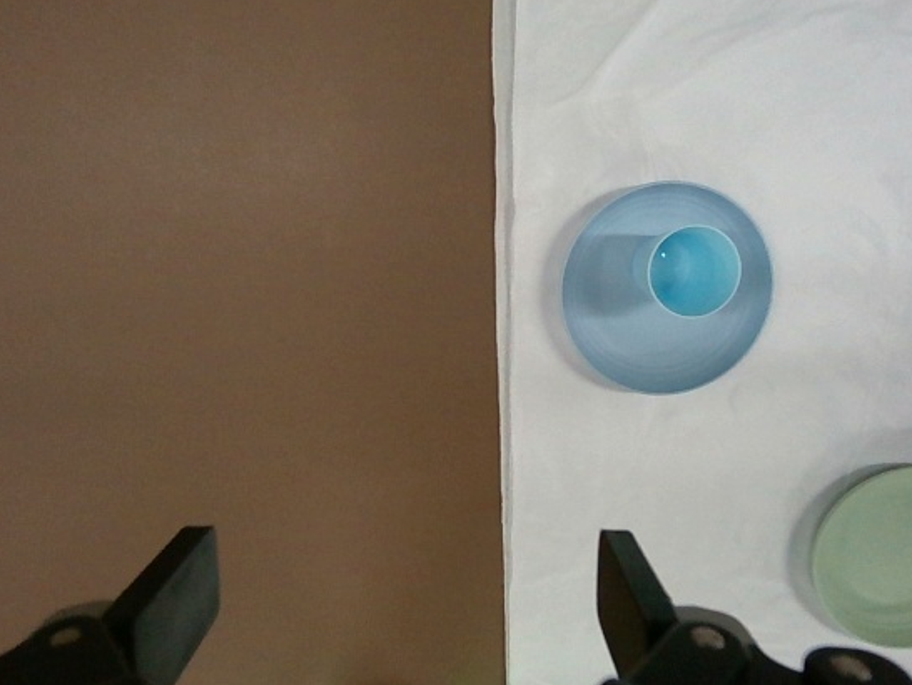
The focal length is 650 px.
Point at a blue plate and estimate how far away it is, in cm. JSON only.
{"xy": [652, 350], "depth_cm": 61.9}
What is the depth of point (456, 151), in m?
0.60
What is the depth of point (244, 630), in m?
0.68
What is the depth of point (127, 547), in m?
0.66
